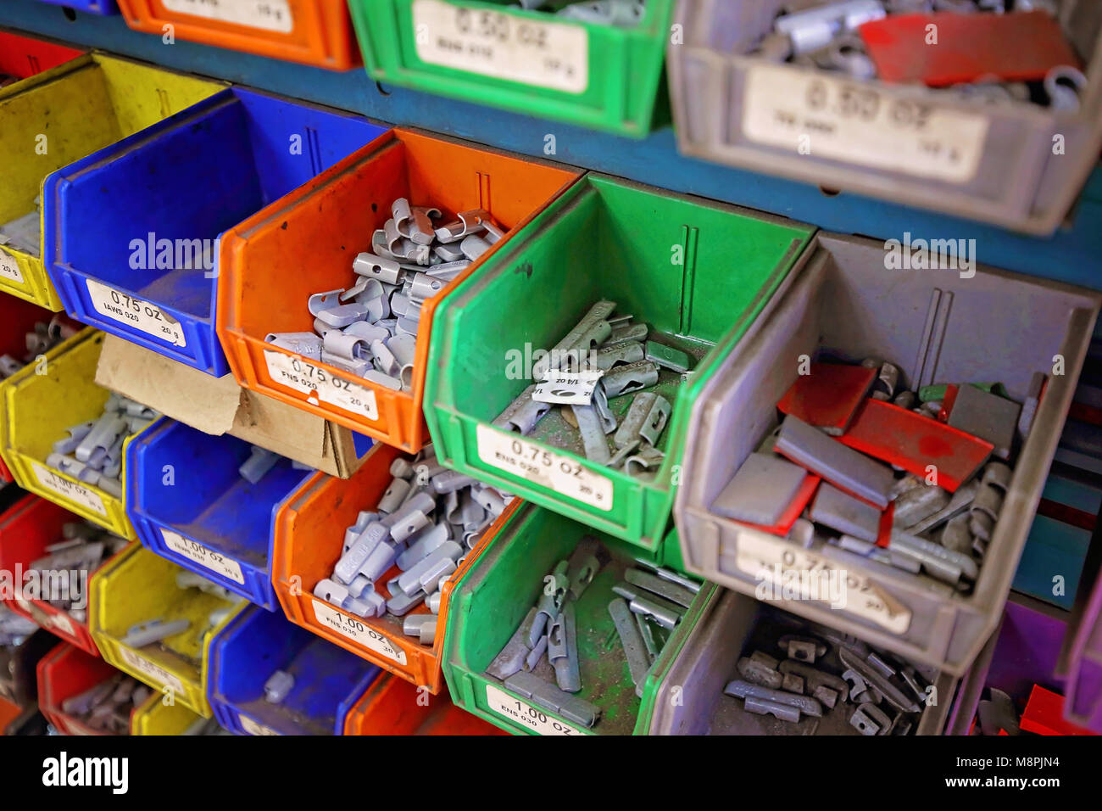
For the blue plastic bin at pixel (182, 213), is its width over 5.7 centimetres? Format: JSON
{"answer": true}
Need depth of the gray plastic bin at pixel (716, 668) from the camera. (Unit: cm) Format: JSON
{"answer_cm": 52.0}
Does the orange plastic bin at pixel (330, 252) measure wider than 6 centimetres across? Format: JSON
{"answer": true}
